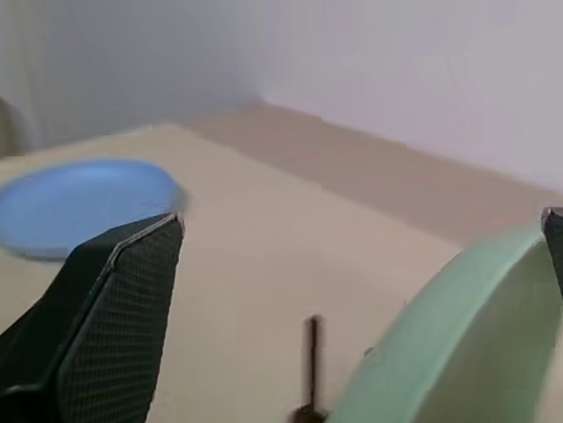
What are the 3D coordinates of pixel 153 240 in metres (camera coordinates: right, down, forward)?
(-0.021, 0.005, 0.088)

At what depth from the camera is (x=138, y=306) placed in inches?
3.17

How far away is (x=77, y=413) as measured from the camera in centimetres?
6.3

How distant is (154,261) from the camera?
0.089 metres

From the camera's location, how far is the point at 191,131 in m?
0.827

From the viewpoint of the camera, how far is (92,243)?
0.261 feet

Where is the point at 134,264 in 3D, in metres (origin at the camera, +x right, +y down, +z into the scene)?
(-0.022, 0.008, 0.080)

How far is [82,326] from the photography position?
0.212 ft

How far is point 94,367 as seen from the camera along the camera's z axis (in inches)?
2.63

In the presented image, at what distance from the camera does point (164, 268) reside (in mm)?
95

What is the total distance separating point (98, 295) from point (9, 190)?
0.608 metres

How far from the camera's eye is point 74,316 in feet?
0.213

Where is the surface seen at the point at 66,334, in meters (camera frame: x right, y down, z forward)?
(-0.025, 0.014, 0.063)
